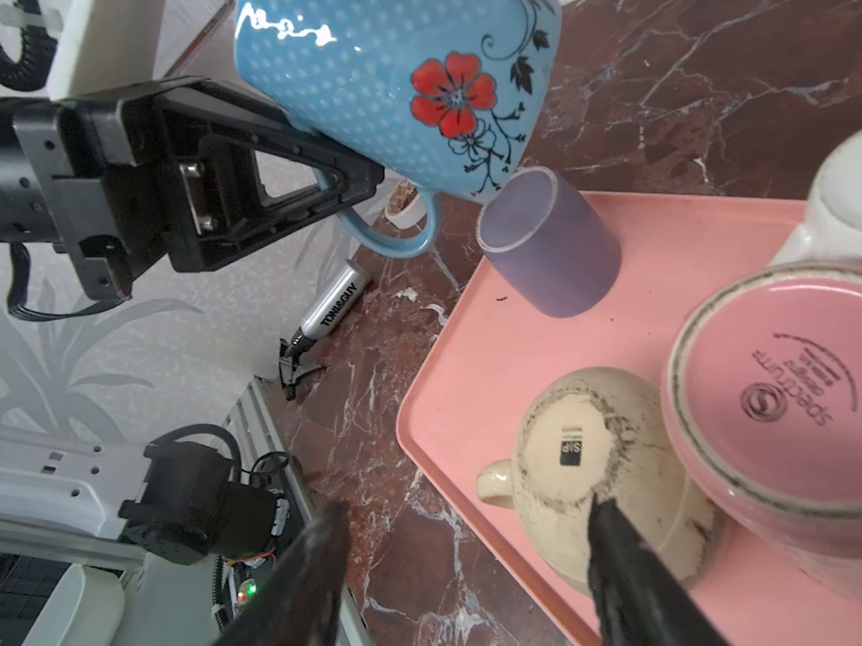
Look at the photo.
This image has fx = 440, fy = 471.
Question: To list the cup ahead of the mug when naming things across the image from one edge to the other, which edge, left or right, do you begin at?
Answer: right

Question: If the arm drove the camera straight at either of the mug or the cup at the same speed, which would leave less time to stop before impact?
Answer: the mug

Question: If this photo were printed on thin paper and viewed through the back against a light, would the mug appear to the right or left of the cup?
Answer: right

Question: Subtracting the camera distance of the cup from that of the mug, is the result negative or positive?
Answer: negative

